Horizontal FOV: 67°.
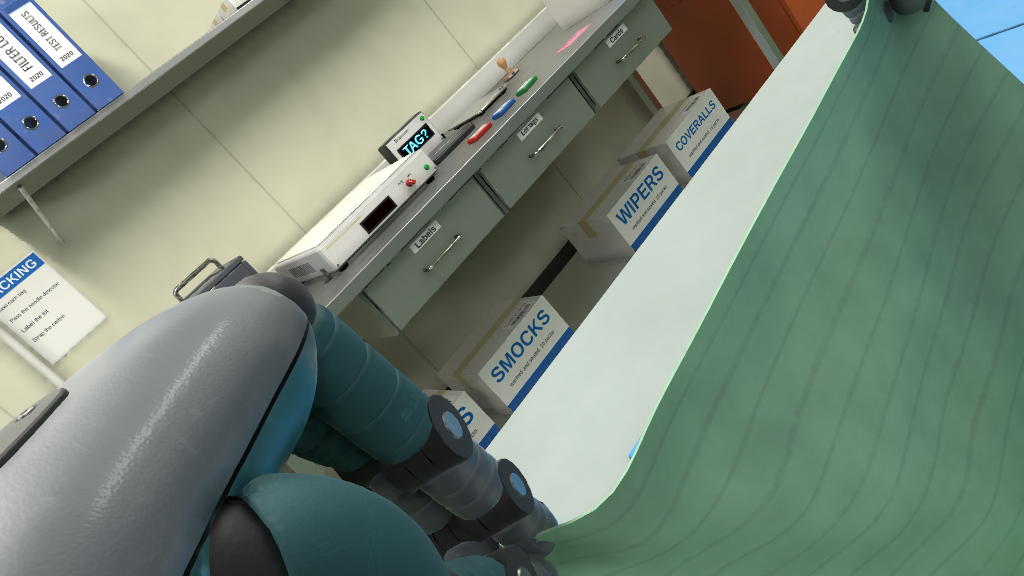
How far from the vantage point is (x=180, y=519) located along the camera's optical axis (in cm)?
8.5

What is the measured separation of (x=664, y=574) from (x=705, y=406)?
0.047 meters

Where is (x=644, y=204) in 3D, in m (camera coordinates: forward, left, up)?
(2.517, -0.434, 0.274)

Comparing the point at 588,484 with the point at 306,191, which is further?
the point at 306,191

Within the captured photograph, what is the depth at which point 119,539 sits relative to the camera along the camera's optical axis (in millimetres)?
79

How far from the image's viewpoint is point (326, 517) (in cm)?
9.8

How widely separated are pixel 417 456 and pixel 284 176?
234.9cm

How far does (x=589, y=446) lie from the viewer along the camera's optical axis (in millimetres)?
567

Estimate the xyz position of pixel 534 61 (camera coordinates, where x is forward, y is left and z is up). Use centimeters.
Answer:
(252.9, -7.4, 74.6)

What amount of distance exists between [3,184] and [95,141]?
329 mm

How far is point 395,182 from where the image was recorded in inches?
76.62

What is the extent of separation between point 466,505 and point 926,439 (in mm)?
165

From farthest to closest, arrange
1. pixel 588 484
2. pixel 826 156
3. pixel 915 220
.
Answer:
pixel 588 484 > pixel 915 220 > pixel 826 156

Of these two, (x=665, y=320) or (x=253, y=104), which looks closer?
(x=665, y=320)

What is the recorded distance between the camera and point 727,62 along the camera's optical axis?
10.202 ft

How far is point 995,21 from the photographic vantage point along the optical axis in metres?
0.640

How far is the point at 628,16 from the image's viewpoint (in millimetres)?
2254

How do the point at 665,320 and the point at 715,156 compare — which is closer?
the point at 665,320

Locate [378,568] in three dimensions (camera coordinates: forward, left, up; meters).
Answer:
(0.101, 0.018, -0.037)

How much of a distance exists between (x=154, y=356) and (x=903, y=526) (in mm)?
225

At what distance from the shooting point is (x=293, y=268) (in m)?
2.039

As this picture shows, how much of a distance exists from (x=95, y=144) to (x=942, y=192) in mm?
2216

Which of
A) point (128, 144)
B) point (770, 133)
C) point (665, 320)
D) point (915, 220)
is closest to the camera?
point (915, 220)
